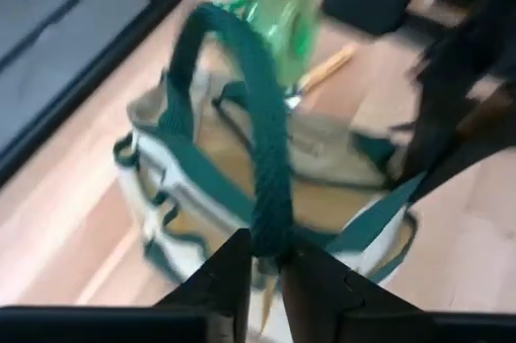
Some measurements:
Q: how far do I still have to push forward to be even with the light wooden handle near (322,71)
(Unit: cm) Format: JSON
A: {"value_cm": 32.7}
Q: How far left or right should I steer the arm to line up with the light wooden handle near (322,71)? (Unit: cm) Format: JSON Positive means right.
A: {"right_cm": 9.9}
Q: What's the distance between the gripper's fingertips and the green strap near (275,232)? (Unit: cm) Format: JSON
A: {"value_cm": 1.7}
